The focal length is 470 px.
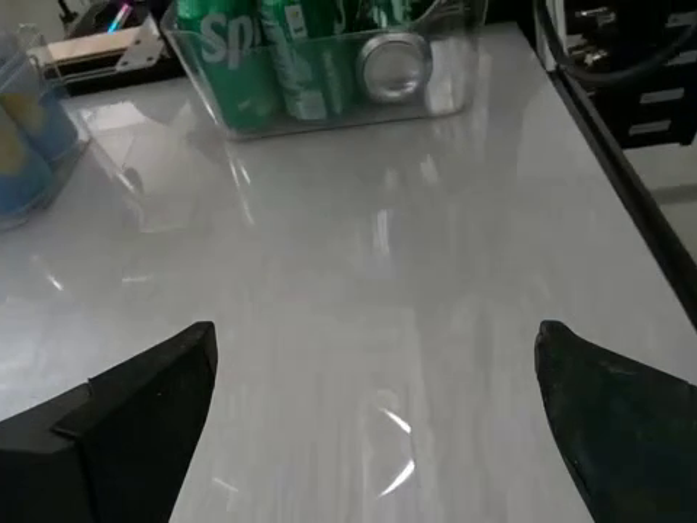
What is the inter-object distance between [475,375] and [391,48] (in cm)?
24.5

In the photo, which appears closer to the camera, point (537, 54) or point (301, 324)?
point (301, 324)

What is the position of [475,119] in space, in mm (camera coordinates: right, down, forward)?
(106, -118, 397)

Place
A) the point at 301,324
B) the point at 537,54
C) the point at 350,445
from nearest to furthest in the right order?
the point at 350,445, the point at 301,324, the point at 537,54

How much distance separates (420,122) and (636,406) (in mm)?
362

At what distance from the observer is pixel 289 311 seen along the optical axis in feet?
0.977

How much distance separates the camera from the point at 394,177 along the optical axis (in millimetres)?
366

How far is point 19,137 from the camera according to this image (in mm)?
382

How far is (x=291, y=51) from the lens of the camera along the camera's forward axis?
35.7cm

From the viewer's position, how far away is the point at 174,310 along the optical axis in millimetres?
312

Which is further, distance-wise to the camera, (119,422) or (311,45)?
(311,45)

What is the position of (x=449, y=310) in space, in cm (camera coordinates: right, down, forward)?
(6.0, 2.9, 28.1)

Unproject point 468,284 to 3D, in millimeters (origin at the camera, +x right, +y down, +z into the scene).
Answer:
(73, 14, 290)

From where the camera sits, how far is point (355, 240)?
12.96 inches

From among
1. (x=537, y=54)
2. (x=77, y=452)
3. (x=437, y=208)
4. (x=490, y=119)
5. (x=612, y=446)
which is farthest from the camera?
(x=537, y=54)

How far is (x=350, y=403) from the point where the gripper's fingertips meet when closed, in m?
0.153

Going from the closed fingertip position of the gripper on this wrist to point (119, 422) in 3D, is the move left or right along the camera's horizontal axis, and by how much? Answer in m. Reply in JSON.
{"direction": "left", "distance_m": 0.040}

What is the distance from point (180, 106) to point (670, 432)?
516 millimetres

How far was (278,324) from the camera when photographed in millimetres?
292

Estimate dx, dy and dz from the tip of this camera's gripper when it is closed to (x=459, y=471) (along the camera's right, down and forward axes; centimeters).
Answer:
(4.5, 7.9, 11.2)

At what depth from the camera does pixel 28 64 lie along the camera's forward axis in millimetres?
394

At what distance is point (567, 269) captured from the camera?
0.286 meters

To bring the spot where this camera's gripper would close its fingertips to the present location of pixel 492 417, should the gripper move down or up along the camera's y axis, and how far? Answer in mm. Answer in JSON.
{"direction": "down", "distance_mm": 58}

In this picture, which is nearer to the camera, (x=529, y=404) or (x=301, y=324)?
(x=529, y=404)

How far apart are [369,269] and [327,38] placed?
177 millimetres

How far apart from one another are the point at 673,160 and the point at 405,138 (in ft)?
4.932

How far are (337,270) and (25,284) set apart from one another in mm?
245
